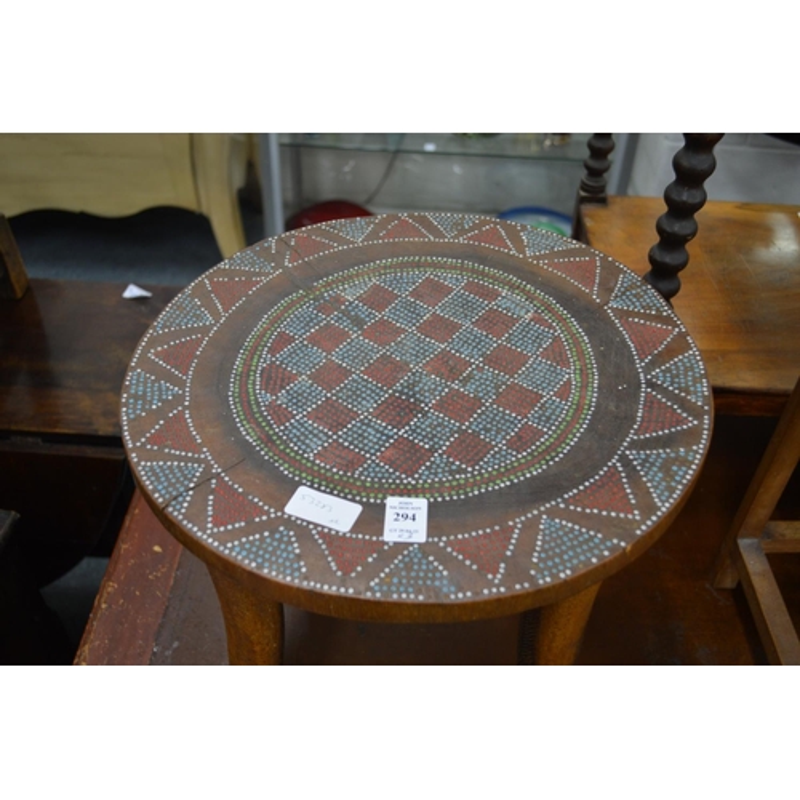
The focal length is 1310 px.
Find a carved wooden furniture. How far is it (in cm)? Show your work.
Location: (415, 416)
Edge pixels: (127, 431), (708, 416)
Apparent size = sqrt((708 - 127)**2 + (431 - 416)**2) = 581 px
Real size ~ 38.5 cm
Distance = focal length * real size / apparent size = 1310 * 38.5 / 581 = 86.8 cm
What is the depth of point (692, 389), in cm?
88.2
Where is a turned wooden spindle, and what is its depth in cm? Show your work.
Location: (682, 212)
Edge pixels: (660, 292), (703, 133)
Apparent size = sqrt((703 - 660)**2 + (292 - 133)**2) = 165 px
Real size ~ 12.7 cm
Distance = focal length * real size / apparent size = 1310 * 12.7 / 165 = 100.8 cm
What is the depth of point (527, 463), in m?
0.833
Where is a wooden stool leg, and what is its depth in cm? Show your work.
Location: (248, 623)
Edge pixels: (210, 567), (271, 663)
Apparent size = sqrt((271 - 210)**2 + (663 - 567)**2) = 114 px
Real size ~ 7.5 cm
Distance = focal length * real size / apparent size = 1310 * 7.5 / 114 = 86.2 cm
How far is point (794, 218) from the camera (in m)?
1.214
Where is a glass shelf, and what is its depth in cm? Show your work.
Location: (448, 143)
Edge pixels: (279, 140), (586, 146)
Apparent size = sqrt((586 - 279)**2 + (146 - 140)**2) = 307 px
Real size ~ 37.5 cm
Distance = focal length * real size / apparent size = 1310 * 37.5 / 307 = 160.0 cm
